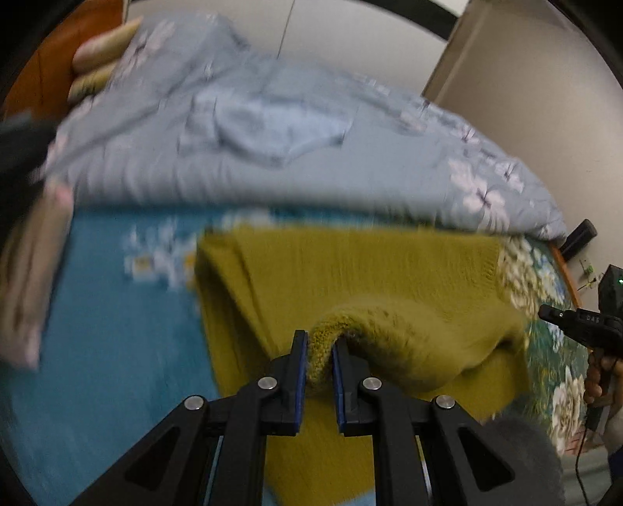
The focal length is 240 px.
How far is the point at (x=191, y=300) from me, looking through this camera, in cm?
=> 22.9 centimetres.
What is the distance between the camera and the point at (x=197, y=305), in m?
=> 0.227 metres.
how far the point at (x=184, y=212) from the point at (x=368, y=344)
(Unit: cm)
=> 29.0 centimetres.
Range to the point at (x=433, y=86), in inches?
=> 81.8 inches.
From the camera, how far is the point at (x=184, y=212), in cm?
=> 28.3 centimetres.
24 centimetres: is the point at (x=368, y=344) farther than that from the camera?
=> No.
